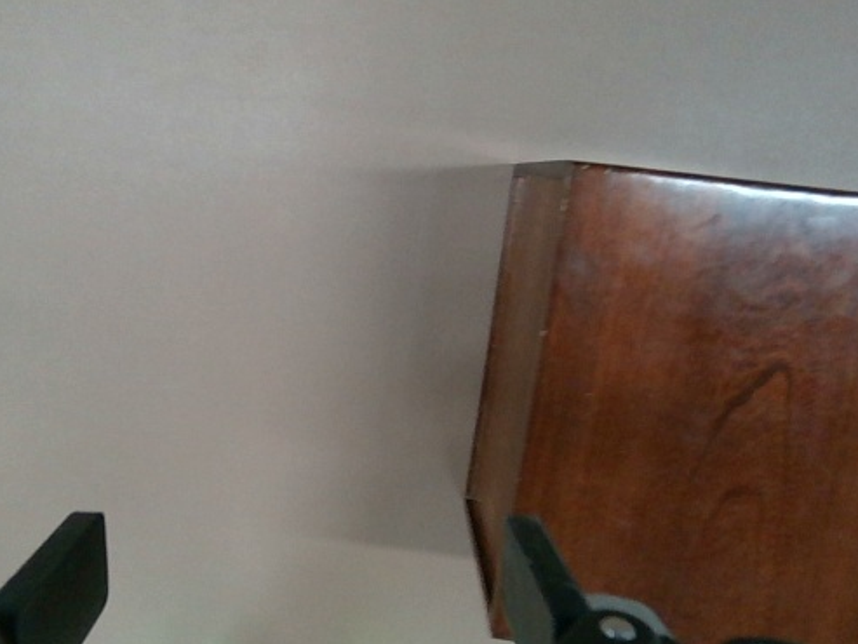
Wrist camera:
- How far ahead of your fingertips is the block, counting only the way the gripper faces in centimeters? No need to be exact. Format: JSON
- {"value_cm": 28}
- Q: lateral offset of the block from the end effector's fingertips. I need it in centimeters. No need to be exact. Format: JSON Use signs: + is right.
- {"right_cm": 24}
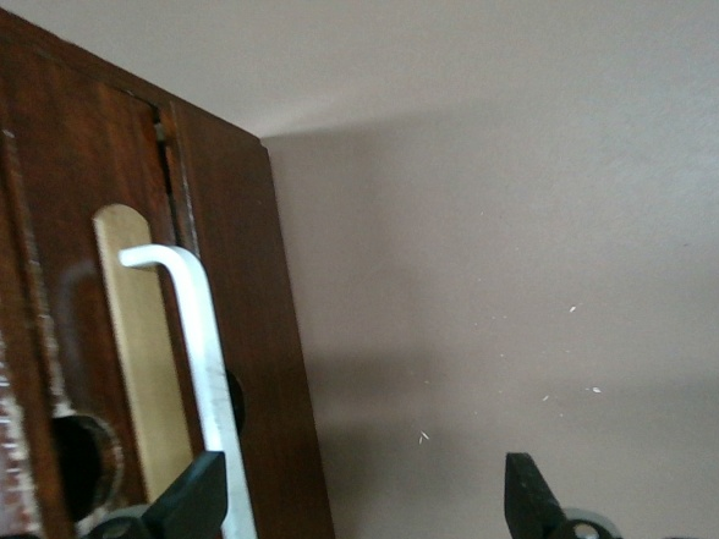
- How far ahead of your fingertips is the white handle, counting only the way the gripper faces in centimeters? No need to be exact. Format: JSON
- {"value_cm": 6}
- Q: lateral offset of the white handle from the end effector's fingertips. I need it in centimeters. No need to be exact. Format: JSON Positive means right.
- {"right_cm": -8}
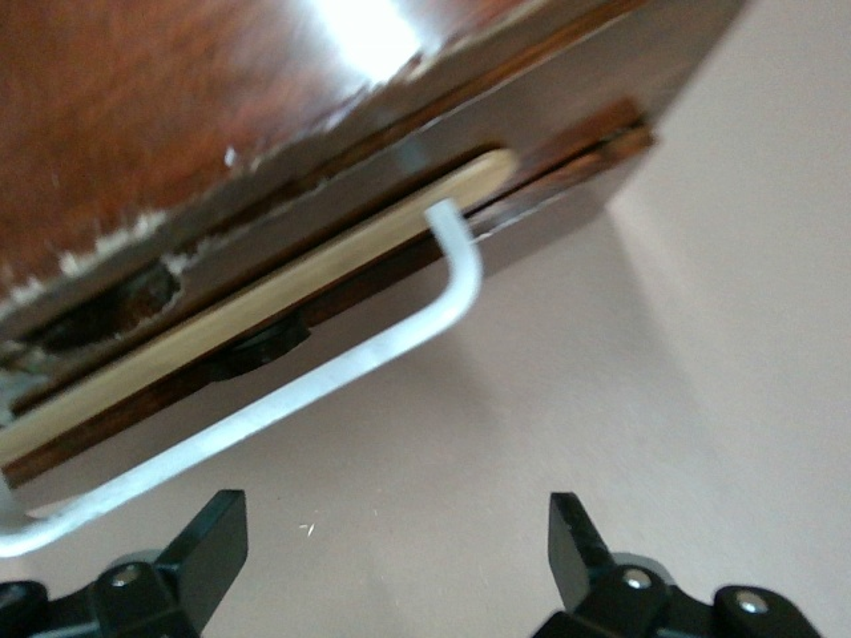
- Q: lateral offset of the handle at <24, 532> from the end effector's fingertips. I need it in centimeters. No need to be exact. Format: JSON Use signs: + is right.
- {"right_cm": -10}
